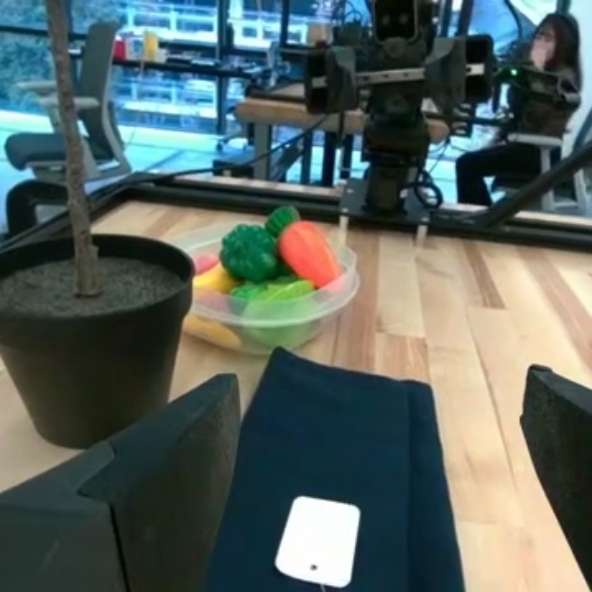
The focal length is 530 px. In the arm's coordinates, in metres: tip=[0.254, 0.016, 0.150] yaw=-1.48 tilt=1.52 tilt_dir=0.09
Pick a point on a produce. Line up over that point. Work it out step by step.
Produce: pixel (278, 262)
Going straight down, the gripper lands: below the picture
Offset right in the picture ≈ -0.044 m
Offset up in the picture ≈ 0.337 m
Picture right, in the arm's axes = (cos(yaw), sin(yaw)) = (cos(-1.48), sin(-1.48)) = (0.091, -0.996)
Picture up, in the arm's axes = (-sin(yaw), cos(yaw)) = (0.996, 0.091)
Move = offset right × picture right + offset up × picture up = -0.044 × (0.091, -0.996) + 0.337 × (0.996, 0.091) = (0.332, 0.074) m
Goal = tip + move = (0.254, 0.016) + (0.332, 0.074) = (0.586, 0.090) m
Distance to move = √(0.332² + 0.074²) = 0.340 m
Lined up before the move (within 0.02 m)? 0.340 ≥ 0.02, so no
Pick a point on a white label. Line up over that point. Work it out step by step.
White label: pixel (321, 538)
Going straight down, the gripper lands: below the picture
Offset right in the picture ≈ 0.002 m
Offset up in the picture ≈ 0.100 m
Picture right, in the arm's axes = (cos(yaw), sin(yaw)) = (cos(-1.48), sin(-1.48)) = (0.091, -0.996)
Picture up, in the arm's axes = (-sin(yaw), cos(yaw)) = (0.996, 0.091)
Move = offset right × picture right + offset up × picture up = 0.002 × (0.091, -0.996) + 0.100 × (0.996, 0.091) = (0.100, 0.007) m
Goal = tip + move = (0.254, 0.016) + (0.100, 0.007) = (0.354, 0.023) m
Distance to move = √(0.100² + 0.007²) = 0.100 m
Lined up before the move (within 0.02 m)? 0.100 ≥ 0.02, so no
